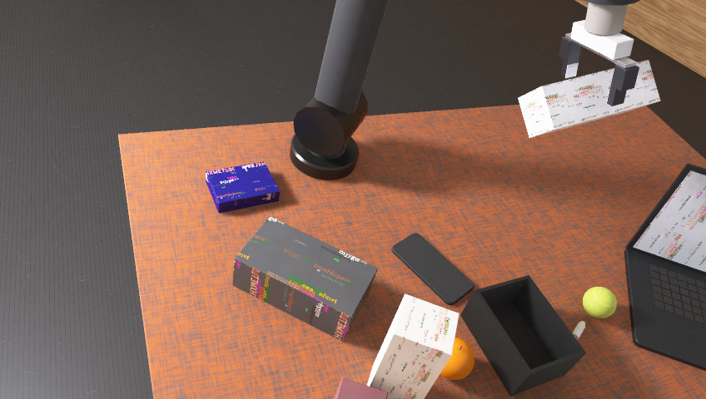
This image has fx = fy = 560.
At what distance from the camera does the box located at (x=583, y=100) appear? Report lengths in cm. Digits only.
83.3
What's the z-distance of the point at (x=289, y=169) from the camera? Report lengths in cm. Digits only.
113.5
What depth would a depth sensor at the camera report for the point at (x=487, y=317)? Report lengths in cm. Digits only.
89.2
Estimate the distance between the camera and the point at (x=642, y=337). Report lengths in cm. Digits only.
99.0
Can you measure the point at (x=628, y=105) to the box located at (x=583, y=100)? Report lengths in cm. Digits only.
7.9
